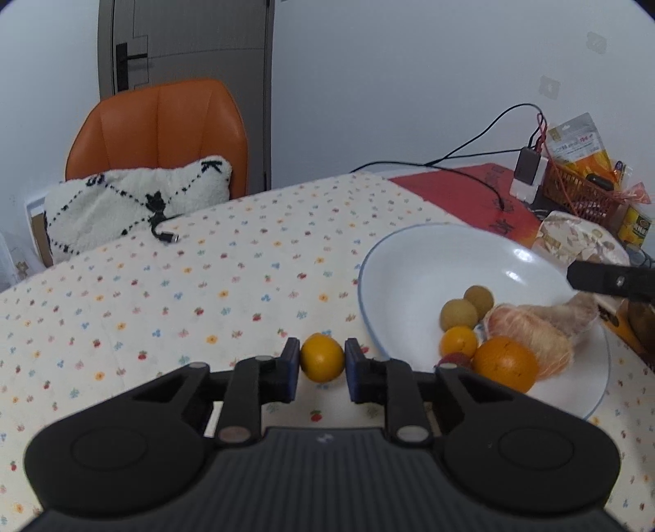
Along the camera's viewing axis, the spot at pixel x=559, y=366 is 15.6 centimeters out.
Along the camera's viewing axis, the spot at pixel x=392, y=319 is 20.0 centimeters out.
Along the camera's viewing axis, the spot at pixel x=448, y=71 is 70.9 centimeters out.
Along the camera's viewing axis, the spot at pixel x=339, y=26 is 92.8 centimeters out.
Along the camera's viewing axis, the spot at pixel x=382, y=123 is 99.8 centimeters out.
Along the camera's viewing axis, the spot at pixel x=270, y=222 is 33.3 centimeters out.
